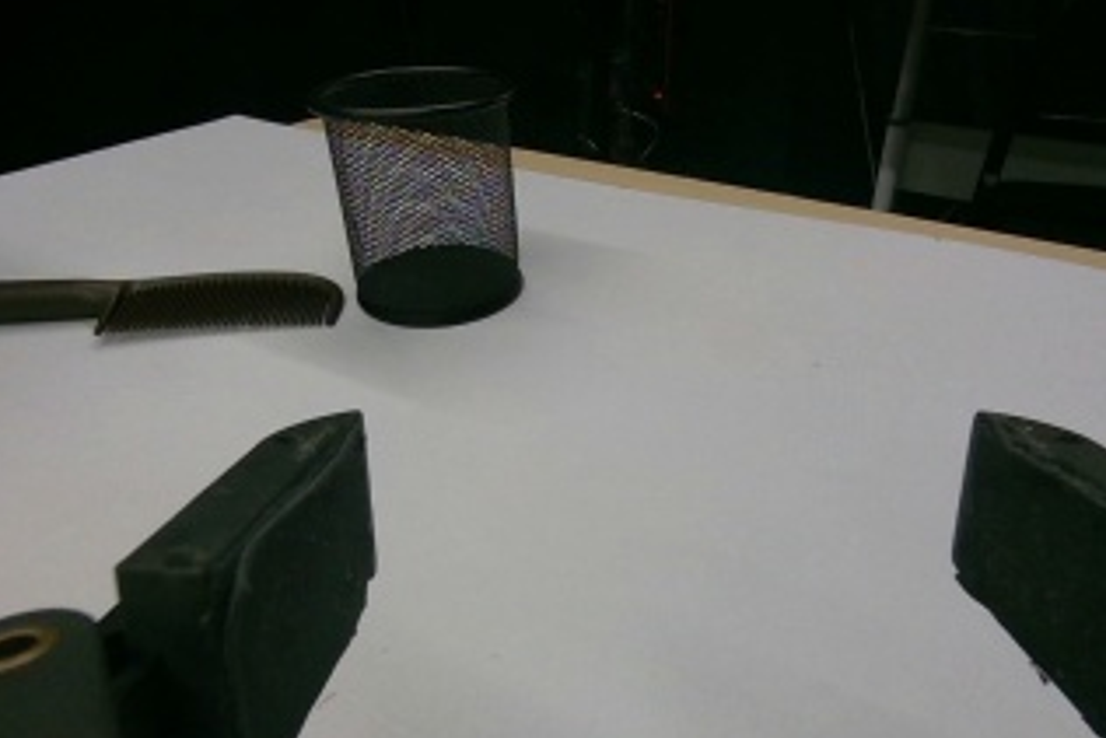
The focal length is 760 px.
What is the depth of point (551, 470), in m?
0.269
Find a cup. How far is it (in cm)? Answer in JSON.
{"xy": [414, 117], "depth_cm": 29.8}
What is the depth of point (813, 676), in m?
0.199
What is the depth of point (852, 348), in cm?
33.6
